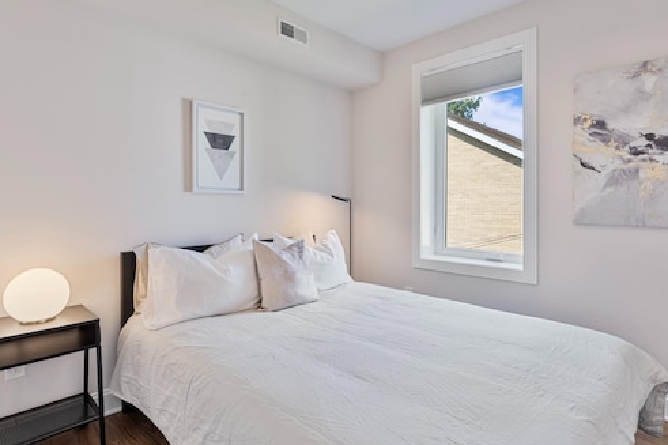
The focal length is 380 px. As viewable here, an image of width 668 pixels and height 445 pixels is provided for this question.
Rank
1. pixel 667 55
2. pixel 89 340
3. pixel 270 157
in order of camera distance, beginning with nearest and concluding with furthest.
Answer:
1. pixel 89 340
2. pixel 667 55
3. pixel 270 157

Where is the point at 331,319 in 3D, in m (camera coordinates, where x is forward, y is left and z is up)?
(2.15, 0.02, -0.54)

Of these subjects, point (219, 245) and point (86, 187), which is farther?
point (219, 245)

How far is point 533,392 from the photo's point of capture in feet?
4.44

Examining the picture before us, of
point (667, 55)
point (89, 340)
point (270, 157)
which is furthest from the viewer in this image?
point (270, 157)

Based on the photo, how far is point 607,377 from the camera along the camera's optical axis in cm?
151

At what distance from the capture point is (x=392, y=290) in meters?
2.72

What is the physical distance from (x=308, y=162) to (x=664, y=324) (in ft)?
8.66

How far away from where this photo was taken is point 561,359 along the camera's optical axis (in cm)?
162

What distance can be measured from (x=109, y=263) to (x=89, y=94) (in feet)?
3.25

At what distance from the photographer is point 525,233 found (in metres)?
2.78

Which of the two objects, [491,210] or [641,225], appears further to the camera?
[491,210]

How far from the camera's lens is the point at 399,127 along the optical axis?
11.3ft

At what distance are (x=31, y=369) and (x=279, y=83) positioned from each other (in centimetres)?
253

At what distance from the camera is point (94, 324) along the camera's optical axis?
1.87m

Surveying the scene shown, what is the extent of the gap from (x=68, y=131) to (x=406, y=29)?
2523 mm

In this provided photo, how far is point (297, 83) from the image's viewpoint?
10.7ft

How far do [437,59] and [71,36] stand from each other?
259 centimetres

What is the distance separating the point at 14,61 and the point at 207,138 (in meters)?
1.10

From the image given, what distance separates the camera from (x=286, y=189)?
3206mm

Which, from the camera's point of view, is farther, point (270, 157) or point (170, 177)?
point (270, 157)

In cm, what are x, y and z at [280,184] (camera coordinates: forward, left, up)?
(316, 45, 32)

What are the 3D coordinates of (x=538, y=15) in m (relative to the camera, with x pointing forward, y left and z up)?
(2.66, -1.39, 1.42)
